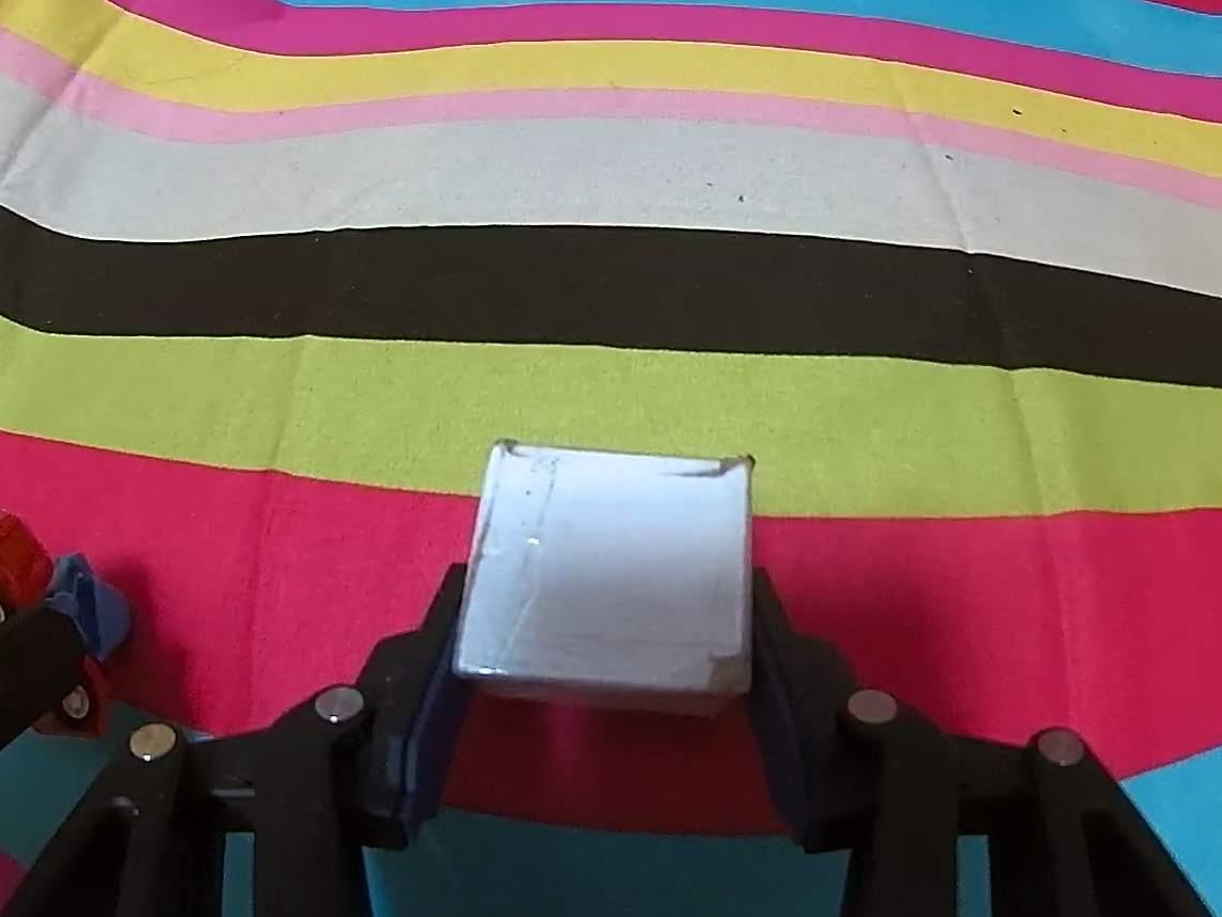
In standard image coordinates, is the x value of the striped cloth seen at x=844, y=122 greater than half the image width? yes
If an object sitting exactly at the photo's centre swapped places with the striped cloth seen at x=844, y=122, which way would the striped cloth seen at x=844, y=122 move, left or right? left
